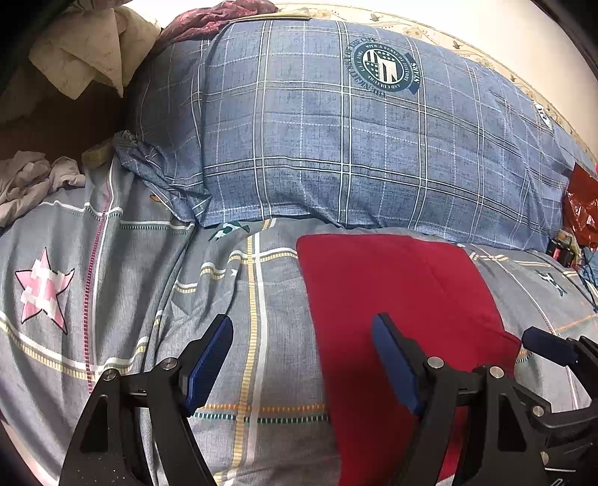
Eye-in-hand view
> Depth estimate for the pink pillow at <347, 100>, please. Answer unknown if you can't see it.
unknown
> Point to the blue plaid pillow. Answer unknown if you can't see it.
<355, 142>
